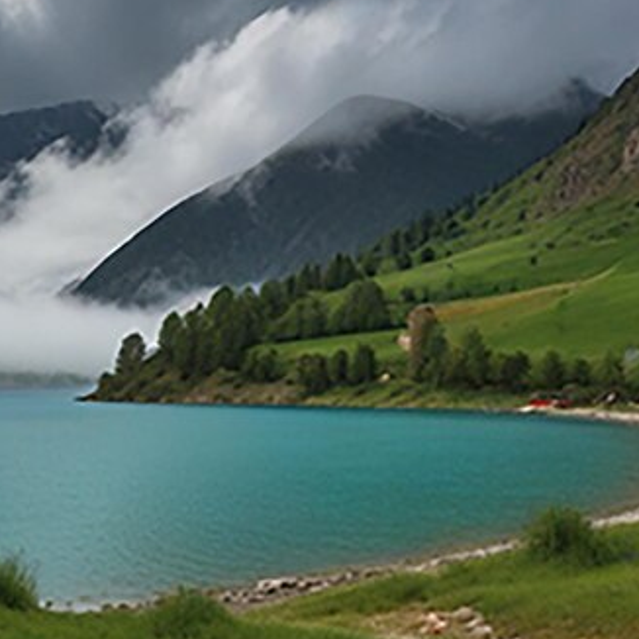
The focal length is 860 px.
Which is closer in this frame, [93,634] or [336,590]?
[93,634]

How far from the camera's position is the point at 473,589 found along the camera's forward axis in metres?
30.5

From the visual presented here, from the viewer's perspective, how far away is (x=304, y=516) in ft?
179

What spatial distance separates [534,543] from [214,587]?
42.9 feet

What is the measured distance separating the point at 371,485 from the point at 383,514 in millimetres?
13191

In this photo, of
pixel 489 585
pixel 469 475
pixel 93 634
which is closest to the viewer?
pixel 93 634

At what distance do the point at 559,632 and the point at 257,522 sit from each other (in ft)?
99.0

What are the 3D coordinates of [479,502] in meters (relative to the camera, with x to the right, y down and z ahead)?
(9.92, 11.49, 58.44)

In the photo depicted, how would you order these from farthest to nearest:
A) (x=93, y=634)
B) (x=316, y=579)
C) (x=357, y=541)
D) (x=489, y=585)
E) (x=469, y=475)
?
1. (x=469, y=475)
2. (x=357, y=541)
3. (x=316, y=579)
4. (x=489, y=585)
5. (x=93, y=634)

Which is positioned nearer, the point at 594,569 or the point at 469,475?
the point at 594,569

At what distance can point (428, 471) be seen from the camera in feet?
251

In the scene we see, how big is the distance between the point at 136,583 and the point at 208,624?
18055 millimetres

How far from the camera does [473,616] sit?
88.2 ft

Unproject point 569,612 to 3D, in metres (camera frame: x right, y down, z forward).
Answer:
(6.48, 7.65, 24.94)

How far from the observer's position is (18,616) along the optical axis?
1998cm

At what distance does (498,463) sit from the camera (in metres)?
80.3

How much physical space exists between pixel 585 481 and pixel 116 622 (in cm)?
5181

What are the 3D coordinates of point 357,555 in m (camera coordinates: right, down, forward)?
(1.63, 11.23, 43.67)

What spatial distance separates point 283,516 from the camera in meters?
54.4

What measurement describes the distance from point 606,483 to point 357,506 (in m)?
19.3

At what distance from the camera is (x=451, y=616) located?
2741 centimetres

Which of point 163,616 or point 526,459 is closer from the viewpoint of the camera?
point 163,616

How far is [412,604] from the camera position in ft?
100.0
